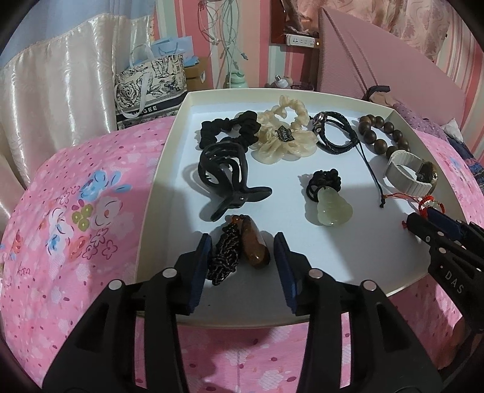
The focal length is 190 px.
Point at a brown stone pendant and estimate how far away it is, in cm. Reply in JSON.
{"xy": [254, 248], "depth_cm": 11.0}
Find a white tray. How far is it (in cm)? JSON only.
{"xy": [372, 246], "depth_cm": 12.2}
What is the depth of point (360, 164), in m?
0.18
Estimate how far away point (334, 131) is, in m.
0.21
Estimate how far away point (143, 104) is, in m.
0.44
